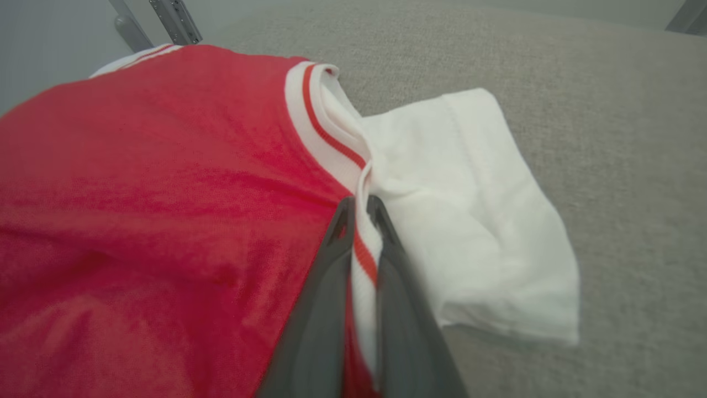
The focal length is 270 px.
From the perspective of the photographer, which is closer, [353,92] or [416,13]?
[353,92]

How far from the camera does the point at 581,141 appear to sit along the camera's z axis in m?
0.102

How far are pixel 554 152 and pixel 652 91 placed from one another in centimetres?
6.8

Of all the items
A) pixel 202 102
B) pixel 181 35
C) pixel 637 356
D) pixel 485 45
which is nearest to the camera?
pixel 637 356

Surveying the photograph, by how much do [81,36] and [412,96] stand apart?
0.721m

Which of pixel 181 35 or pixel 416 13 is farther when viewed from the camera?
pixel 181 35

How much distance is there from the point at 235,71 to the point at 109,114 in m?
0.061

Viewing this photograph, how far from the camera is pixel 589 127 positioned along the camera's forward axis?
10.6 centimetres

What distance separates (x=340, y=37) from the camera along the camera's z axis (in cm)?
16.8

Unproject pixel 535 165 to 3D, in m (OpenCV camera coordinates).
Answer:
(0.067, -0.009, 0.099)

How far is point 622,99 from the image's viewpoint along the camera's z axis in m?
0.114

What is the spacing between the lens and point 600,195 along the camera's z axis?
89 mm

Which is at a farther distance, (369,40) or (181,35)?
(181,35)

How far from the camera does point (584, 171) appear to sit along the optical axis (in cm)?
9.5

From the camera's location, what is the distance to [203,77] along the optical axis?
0.434ft

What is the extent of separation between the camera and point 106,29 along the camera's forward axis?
52.8cm

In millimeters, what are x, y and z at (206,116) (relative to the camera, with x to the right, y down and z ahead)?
(-66, -32, 119)

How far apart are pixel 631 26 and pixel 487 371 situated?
23.0cm

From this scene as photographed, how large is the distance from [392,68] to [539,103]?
2.80 inches

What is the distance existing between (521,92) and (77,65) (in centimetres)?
75.8

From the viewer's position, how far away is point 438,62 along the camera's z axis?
14.1 centimetres

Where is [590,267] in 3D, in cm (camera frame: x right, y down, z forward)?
(6.9, 2.3, 7.7)

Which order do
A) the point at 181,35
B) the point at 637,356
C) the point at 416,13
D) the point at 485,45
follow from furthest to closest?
the point at 181,35, the point at 416,13, the point at 485,45, the point at 637,356
